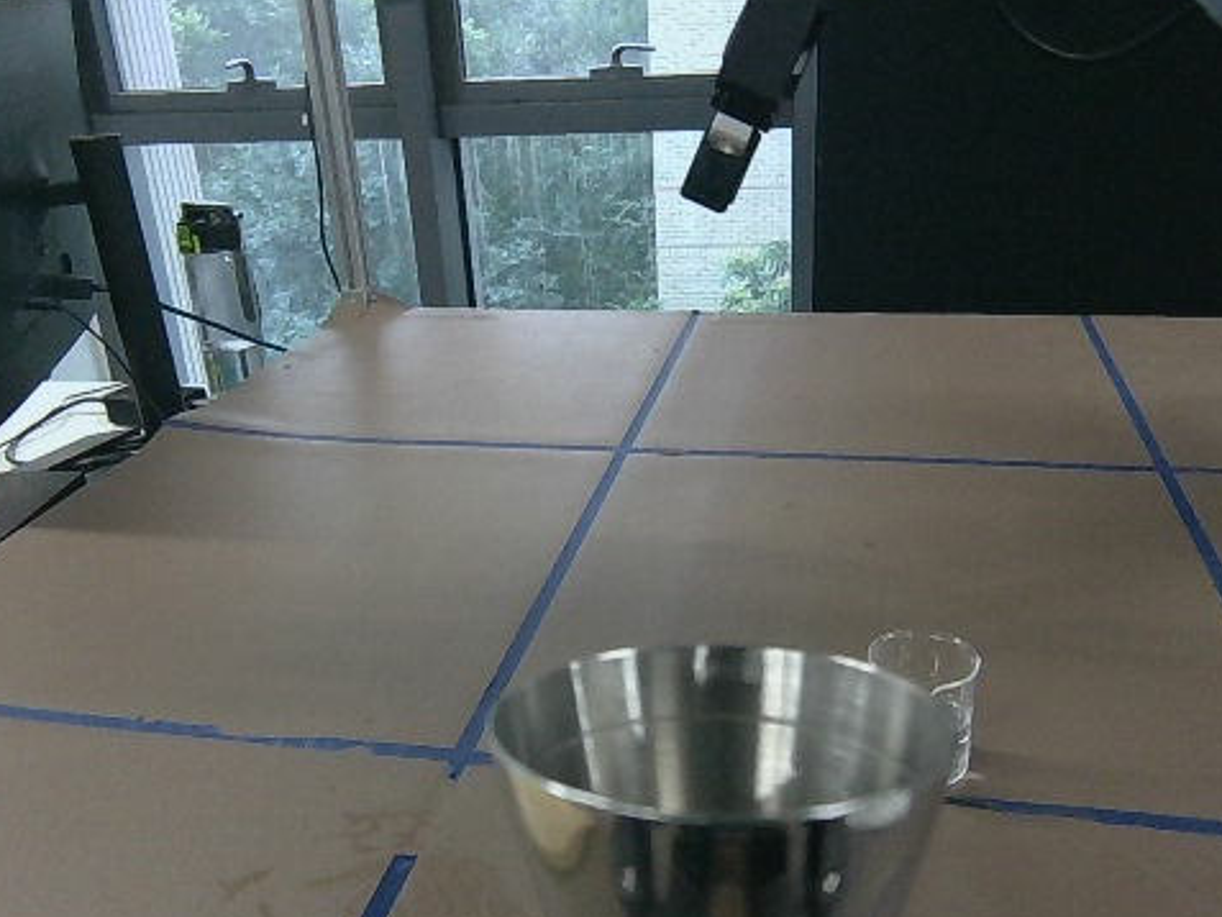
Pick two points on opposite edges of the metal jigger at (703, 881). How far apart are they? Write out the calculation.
Actual span ≈ 7.0 cm
Opposite edges: (536, 881), (910, 881)
Span in the image = 910 − 536 = 374 px
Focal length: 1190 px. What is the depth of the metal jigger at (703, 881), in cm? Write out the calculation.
Depth = focal length × actual span ÷ span in the image = 1190 × 7.0 ÷ 374 = 22.3 cm
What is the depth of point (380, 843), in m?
0.53
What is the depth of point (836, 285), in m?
1.85
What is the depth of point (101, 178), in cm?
102.7
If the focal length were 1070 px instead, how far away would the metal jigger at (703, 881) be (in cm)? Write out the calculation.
Depth = focal length × actual span ÷ span in the image = 1070 × 7.0 ÷ 374 = 20.0 cm
